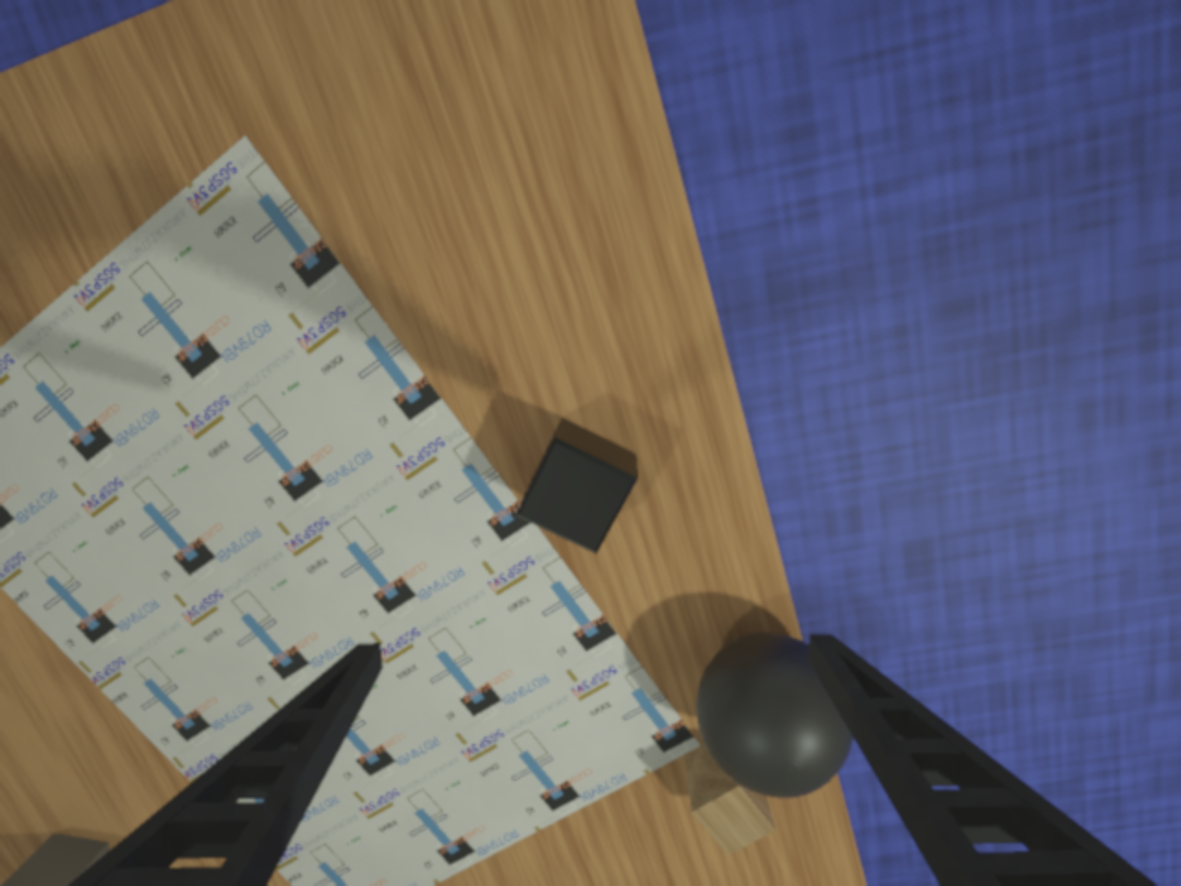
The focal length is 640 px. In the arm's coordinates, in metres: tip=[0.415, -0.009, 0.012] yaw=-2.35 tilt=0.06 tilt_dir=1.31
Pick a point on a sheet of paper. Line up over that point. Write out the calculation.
Sheet of paper: pixel (298, 532)
Going straight down, the gripper lands at: (605, 509)
Error right in the picture ≈ -0.126 m
Error up in the picture ≈ -0.022 m
Picture right, in the arm's axes = (cos(yaw), sin(yaw)) = (cos(-2.35), sin(-2.35)) = (-0.703, -0.711)
Picture up, in the arm's axes = (-sin(yaw), cos(yaw)) = (0.711, -0.703)
Move = error right × picture right + error up × picture up = -0.126 × (-0.703, -0.711) + (-0.022) × (0.711, -0.703) = (0.073, 0.105) m
Goal = tip + move = (0.415, -0.009) + (0.073, 0.105) = (0.488, 0.096) m
Length of the move = √(0.073² + 0.105²) = 0.128 m
Already lined up (within 0.02 m)? 0.128 ≥ 0.02, so no
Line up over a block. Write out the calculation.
Block: pixel (580, 486)
Going straight down, the gripper lands at: (605, 509)
Error right in the picture ≈ -0.008 m
Error up in the picture ≈ 0.009 m
Picture right, in the arm's axes = (cos(yaw), sin(yaw)) = (cos(-2.35), sin(-2.35)) = (-0.703, -0.711)
Picture up, in the arm's axes = (-sin(yaw), cos(yaw)) = (0.711, -0.703)
Move = error right × picture right + error up × picture up = -0.008 × (-0.703, -0.711) + 0.009 × (0.711, -0.703) = (0.012, -0.001) m
Goal = tip + move = (0.415, -0.009) + (0.012, -0.001) = (0.427, -0.010) m
Length of the move = √(0.012² + (-0.001)²) = 0.012 m
Already lined up (within 0.02 m)? 0.012 < 0.02, so yes
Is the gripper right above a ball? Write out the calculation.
Ball: pixel (770, 717)
Going straight down, the gripper lands at: (605, 509)
Error right in the picture ≈ 0.055 m
Error up in the picture ≈ -0.066 m
Picture right, in the arm's axes = (cos(yaw), sin(yaw)) = (cos(-2.35), sin(-2.35)) = (-0.703, -0.711)
Picture up, in the arm's axes = (-sin(yaw), cos(yaw)) = (0.711, -0.703)
Move = error right × picture right + error up × picture up = 0.055 × (-0.703, -0.711) + (-0.066) × (0.711, -0.703) = (-0.086, 0.007) m
Goal = tip + move = (0.415, -0.009) + (-0.086, 0.007) = (0.329, -0.002) m
Length of the move = √((-0.086)² + 0.007²) = 0.086 m
Lined up (within 0.02 m)? 0.086 ≥ 0.02, so no
